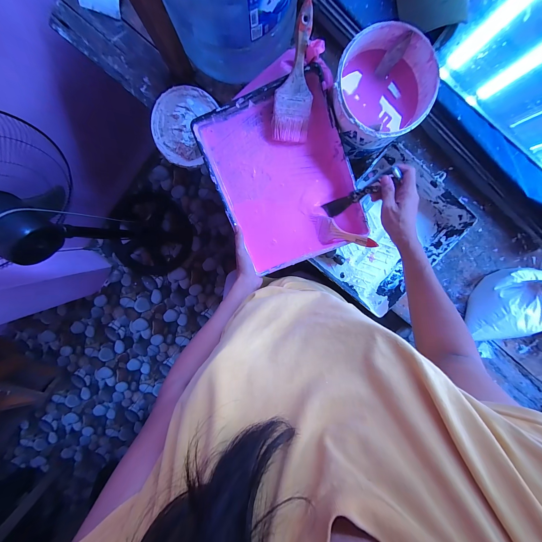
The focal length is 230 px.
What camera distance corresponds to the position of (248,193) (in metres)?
0.519

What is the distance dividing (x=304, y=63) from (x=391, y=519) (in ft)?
1.989

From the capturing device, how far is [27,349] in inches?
54.72

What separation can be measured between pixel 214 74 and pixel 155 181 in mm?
872

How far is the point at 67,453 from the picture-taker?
5.072ft

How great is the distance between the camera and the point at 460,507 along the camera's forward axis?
126 mm

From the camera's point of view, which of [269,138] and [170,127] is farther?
[170,127]

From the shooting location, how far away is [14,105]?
69.8 cm

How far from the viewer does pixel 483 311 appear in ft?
2.018

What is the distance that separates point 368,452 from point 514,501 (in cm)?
7.3

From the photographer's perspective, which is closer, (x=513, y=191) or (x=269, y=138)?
(x=269, y=138)

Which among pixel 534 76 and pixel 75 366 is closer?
pixel 534 76

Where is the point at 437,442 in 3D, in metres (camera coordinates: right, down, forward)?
(0.110, 0.113, 0.151)

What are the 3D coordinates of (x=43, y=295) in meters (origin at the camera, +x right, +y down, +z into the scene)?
(-1.093, 0.120, 1.098)

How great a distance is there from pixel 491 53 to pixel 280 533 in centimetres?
123.0

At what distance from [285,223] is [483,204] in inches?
21.34

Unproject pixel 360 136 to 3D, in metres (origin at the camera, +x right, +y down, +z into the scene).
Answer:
(0.173, -0.260, 0.441)

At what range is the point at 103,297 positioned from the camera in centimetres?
136.4

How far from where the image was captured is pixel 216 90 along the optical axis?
0.563 meters

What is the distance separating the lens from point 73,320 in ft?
4.591

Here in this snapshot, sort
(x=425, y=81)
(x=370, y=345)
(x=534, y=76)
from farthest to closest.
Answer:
(x=534, y=76) > (x=425, y=81) > (x=370, y=345)

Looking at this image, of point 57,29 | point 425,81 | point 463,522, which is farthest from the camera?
point 57,29

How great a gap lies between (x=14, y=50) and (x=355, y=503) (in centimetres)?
114.8
